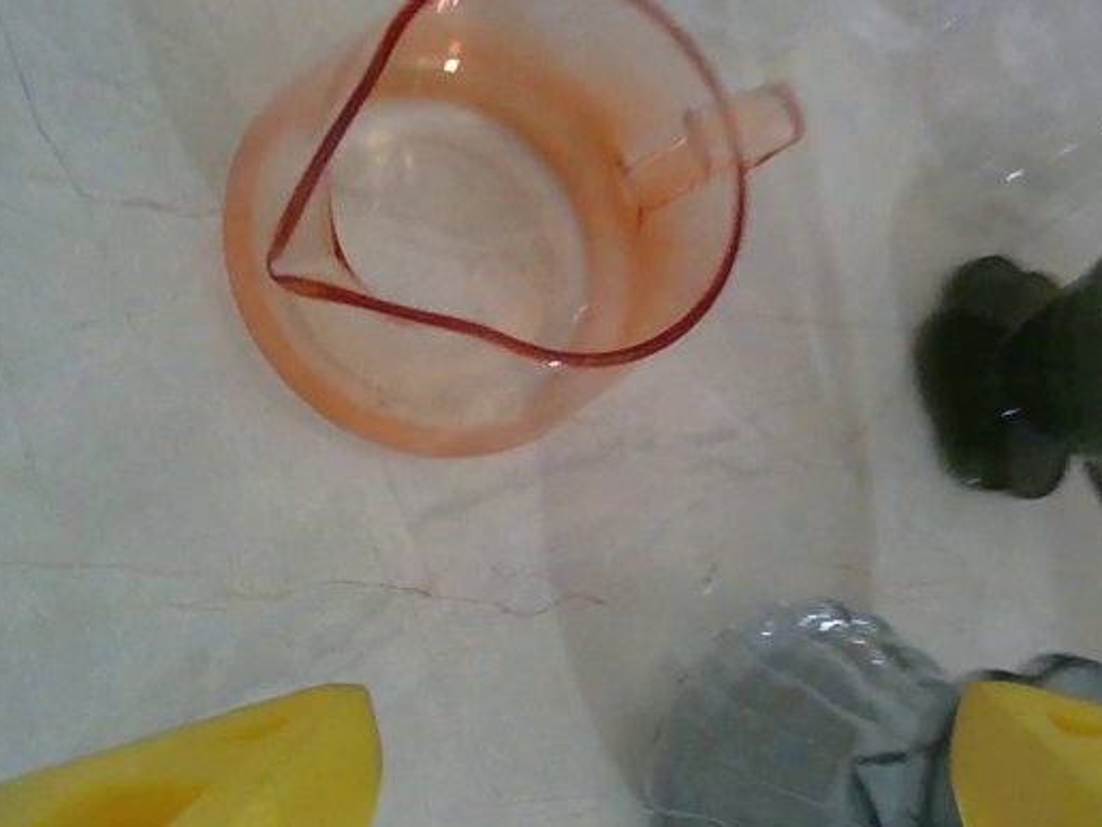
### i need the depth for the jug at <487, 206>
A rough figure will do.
~0.23 meters

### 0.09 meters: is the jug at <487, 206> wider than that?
no

